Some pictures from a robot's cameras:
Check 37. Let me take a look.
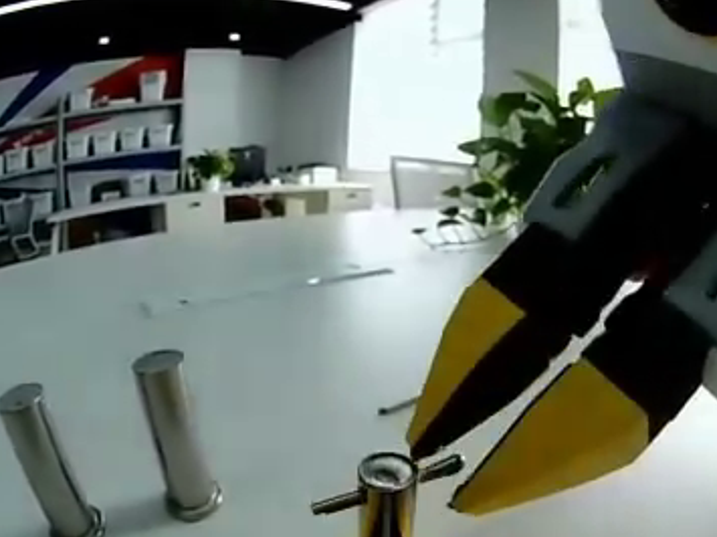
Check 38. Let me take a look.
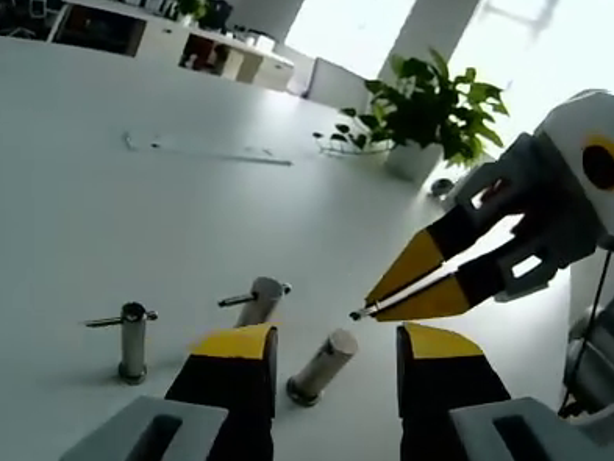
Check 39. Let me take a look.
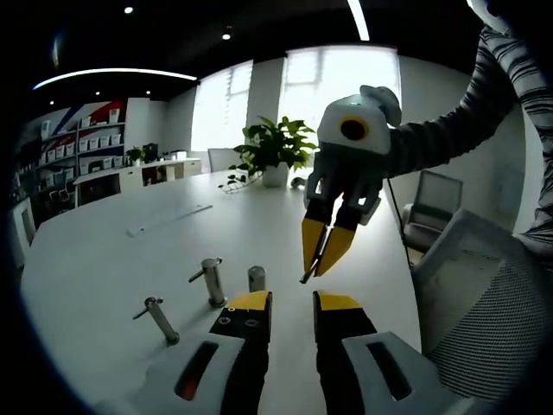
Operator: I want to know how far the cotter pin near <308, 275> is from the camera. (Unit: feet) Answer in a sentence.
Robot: The distance from the camera to the cotter pin near <308, 275> is 0.5 feet.
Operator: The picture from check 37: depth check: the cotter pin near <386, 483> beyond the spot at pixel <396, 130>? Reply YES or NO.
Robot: NO
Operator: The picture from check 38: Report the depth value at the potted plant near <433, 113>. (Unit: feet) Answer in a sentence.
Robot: In camera coordinates, the potted plant near <433, 113> has a depth of 2.5 feet.
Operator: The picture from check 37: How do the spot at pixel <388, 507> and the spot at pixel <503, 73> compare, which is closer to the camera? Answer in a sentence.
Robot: The nearer to the camera, of the spot at pixel <388, 507> and the spot at pixel <503, 73>, is the spot at pixel <388, 507>.
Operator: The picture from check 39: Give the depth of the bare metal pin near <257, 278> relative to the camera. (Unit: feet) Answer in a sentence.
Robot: The bare metal pin near <257, 278> lies at roughly 0.6 feet from the camera.
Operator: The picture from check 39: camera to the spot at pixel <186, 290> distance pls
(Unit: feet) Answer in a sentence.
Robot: Looking through the camera, the spot at pixel <186, 290> is about 0.7 feet away.
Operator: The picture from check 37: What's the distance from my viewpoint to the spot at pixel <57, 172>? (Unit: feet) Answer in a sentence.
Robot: The camera is separated from the spot at pixel <57, 172> by 12.7 feet.
